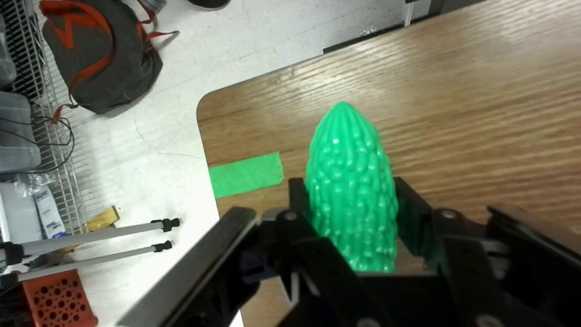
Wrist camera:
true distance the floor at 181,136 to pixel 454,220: 1.027 m
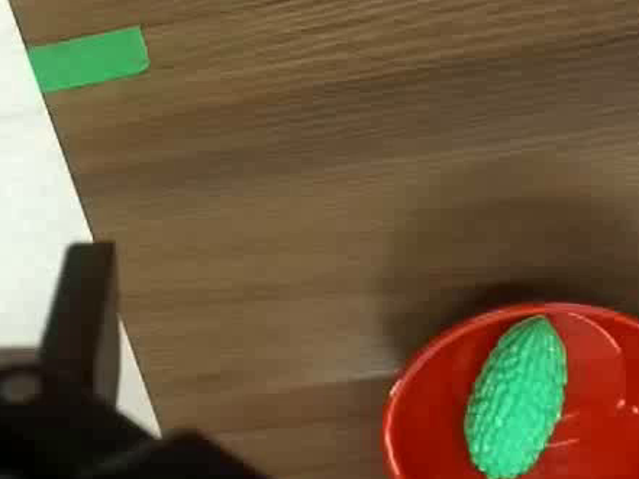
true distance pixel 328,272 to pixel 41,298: 0.950 m
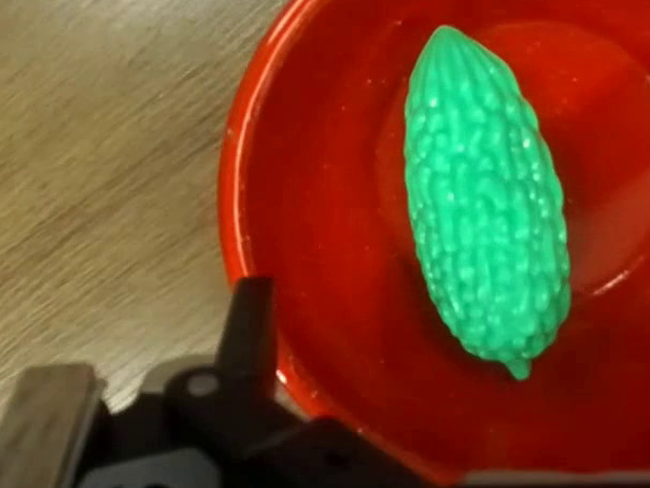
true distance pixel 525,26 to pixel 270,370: 0.141 m
